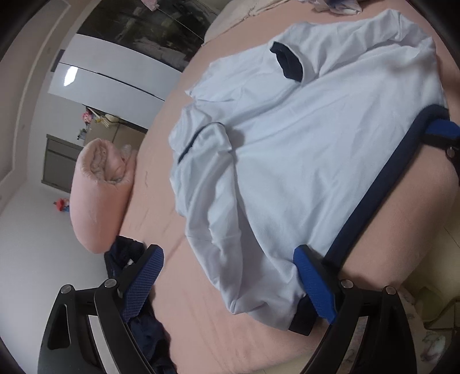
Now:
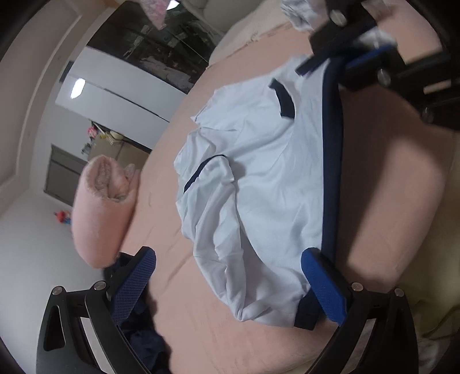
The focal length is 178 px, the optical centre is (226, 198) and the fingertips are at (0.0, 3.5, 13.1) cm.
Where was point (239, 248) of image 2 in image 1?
[236, 229]
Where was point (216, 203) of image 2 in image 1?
[212, 174]
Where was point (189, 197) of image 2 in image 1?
[183, 170]
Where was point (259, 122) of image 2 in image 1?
[259, 89]
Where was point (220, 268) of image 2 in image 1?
[214, 251]
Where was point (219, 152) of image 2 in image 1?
[215, 120]
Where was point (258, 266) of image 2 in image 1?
[257, 252]
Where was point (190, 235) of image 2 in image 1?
[184, 212]
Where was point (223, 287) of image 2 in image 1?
[217, 272]
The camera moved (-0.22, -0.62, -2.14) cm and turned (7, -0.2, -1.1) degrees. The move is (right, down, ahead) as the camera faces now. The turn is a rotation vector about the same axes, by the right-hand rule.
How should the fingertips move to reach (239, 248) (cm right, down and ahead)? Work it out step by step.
In image 1: (236, 229)
Lens distortion: small
With the camera's turn undone = (236, 229) rotated by (-7, 0.2, 1.1) degrees = (236, 252)
Shift in y = 252 - 248 = 4 px, too small to triangulate
Depth by eye ~ 14.0 cm
Right of the camera ~ 1.0 cm
Down from the camera ~ 4.1 cm
From the fingertips = (right, down, depth) - fingertips = (1.0, 4.1, 14.0) - (0.0, 3.5, 13.1) = (1.0, 0.6, 0.9) cm
Between the fingers? maybe
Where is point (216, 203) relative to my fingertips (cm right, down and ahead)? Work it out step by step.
In image 1: (212, 174)
Lens distortion: small
With the camera's turn undone = (212, 174) rotated by (-7, 0.2, 1.1) degrees = (213, 196)
Shift in y = 196 - 203 = -7 px, too small to triangulate
Depth by eye ~ 18.0 cm
Right of the camera = (x - centre x) * depth / focal length = (216 - 226) * 18.0 / 178 = -1.0 cm
Down from the camera = (y - centre y) * depth / focal length = (203 - 198) * 18.0 / 178 = 0.5 cm
From the fingertips = (right, down, depth) - fingertips = (-1.0, 0.5, 18.0) - (0.0, 3.5, 13.1) = (-1.0, -3.0, 4.9) cm
Between the fingers? no
